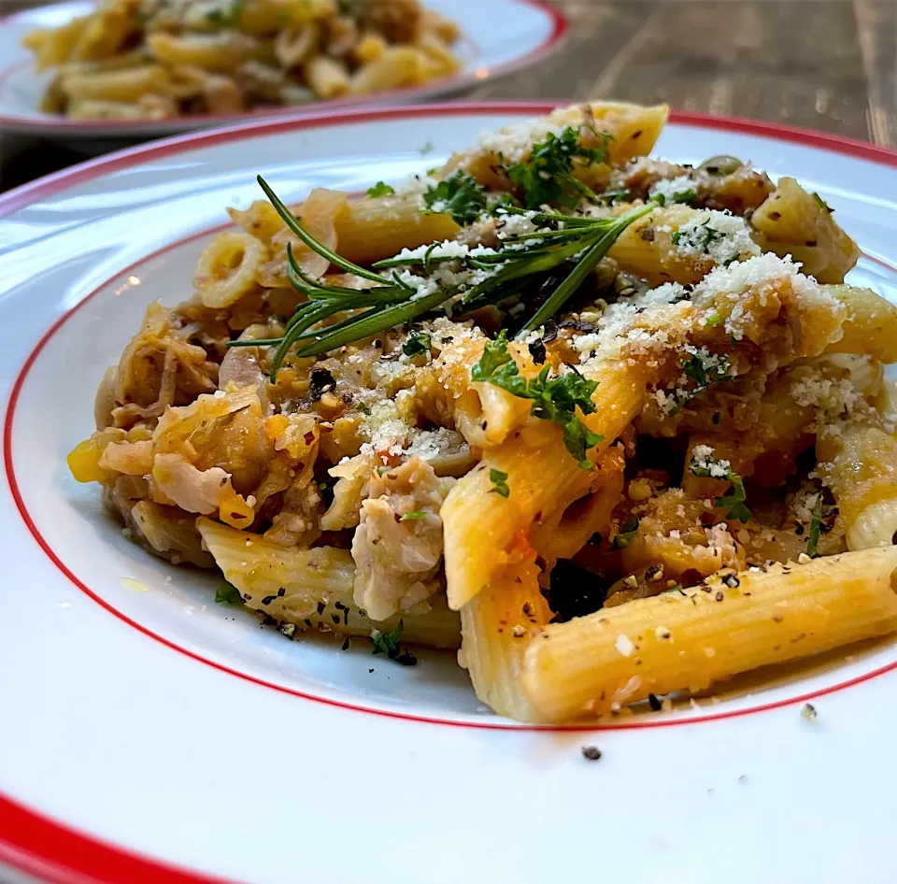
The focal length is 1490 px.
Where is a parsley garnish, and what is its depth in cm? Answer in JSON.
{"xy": [545, 394], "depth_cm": 22.4}
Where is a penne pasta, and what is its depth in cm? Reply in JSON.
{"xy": [311, 587], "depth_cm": 24.0}
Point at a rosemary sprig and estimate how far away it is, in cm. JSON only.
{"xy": [434, 292], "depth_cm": 26.4}
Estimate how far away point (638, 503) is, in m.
0.247
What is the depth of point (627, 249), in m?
0.271
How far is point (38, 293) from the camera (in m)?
0.300
